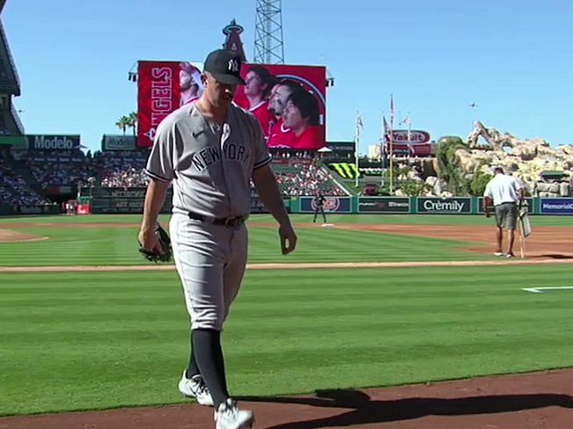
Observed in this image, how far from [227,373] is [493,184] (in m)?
11.0

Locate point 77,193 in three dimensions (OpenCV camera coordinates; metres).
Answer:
(-17.96, -1.76, 66.00)

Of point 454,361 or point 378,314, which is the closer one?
point 454,361

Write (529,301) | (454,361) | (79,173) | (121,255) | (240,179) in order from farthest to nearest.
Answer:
(79,173) > (121,255) > (529,301) > (454,361) > (240,179)

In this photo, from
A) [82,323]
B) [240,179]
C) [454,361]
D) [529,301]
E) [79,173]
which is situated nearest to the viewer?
[240,179]

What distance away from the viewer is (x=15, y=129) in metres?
65.2

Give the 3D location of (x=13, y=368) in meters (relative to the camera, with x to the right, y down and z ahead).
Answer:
(-1.88, 1.06, 5.27)

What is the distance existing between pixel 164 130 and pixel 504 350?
3.43 meters

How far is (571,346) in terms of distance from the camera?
6216 mm

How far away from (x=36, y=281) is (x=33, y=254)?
6.47m

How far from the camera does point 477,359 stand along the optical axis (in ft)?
18.7

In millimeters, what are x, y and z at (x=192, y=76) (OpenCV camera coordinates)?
(-6194, -9065, 50697)

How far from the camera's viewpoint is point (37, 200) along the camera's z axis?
6073cm

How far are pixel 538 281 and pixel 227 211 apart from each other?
779 centimetres

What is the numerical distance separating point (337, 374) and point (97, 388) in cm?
160

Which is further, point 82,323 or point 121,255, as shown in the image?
point 121,255

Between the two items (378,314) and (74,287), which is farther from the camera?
(74,287)

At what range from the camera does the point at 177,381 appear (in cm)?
500

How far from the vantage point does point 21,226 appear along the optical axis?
3547 cm

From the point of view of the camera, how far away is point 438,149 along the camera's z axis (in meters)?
79.7

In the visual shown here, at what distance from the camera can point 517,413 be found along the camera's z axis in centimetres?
434

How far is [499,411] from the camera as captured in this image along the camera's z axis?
438cm

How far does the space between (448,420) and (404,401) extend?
0.44m
